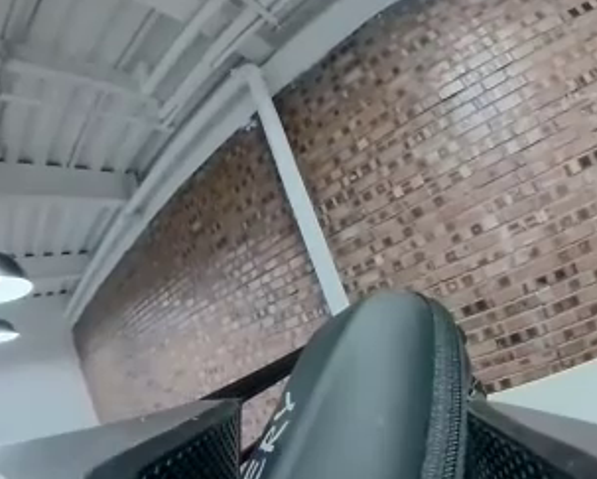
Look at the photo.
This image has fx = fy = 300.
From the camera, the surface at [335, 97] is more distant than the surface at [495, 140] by 0.5 meters.
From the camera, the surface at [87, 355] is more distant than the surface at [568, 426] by 4.2 meters.
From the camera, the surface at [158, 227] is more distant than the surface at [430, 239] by 1.4 meters.
